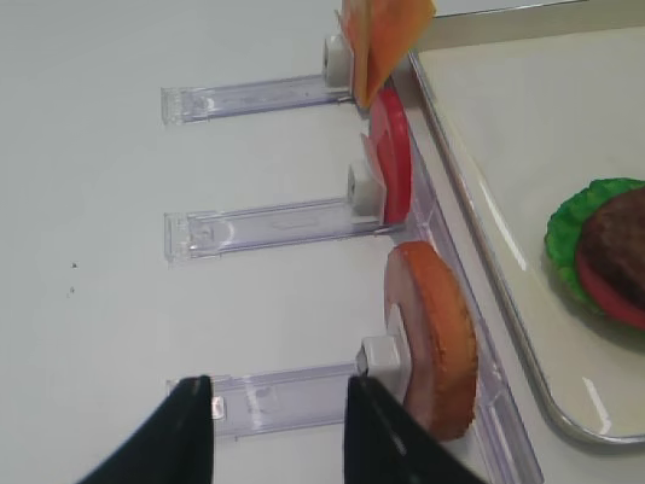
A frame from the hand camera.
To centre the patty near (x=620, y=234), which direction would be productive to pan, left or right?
right
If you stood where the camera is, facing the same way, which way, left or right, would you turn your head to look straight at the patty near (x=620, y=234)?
right
